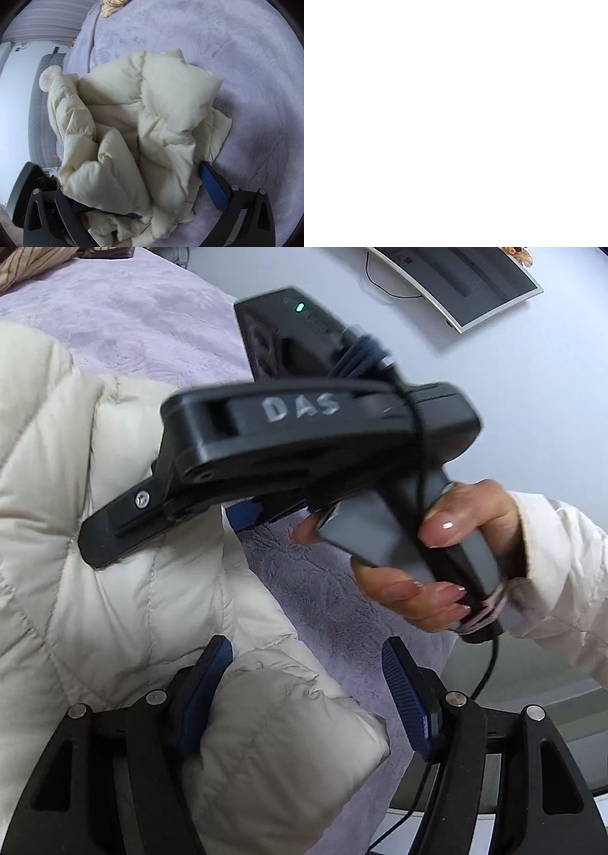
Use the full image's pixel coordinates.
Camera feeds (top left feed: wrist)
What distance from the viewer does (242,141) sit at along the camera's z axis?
96mm

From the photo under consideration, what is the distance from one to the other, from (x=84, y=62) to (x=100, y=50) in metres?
0.17

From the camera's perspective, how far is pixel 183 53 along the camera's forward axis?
142mm

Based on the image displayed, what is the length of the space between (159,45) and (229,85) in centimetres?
14.0

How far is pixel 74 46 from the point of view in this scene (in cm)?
73.5

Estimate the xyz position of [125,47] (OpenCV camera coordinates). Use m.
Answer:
(-0.057, -0.204, 0.234)

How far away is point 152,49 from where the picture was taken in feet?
0.59

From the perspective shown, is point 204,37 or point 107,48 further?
point 107,48

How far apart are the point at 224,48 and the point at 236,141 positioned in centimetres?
11.5

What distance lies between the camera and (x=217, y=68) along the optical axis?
0.11 metres

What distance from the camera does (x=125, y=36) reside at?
0.764 ft

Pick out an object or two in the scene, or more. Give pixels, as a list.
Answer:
- cream puffer jacket (144,117)
- round pale cushion (50,78)
- bed (247,66)
- grey quilted sofa (38,117)

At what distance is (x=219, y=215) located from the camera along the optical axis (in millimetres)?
100

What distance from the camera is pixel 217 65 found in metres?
0.11

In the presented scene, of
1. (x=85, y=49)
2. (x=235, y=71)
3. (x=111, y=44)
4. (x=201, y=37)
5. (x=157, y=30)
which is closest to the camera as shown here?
(x=235, y=71)

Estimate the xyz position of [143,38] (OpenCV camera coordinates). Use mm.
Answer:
(-10, -191, 192)

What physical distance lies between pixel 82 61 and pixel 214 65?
608 mm

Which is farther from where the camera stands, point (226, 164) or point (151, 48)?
point (151, 48)
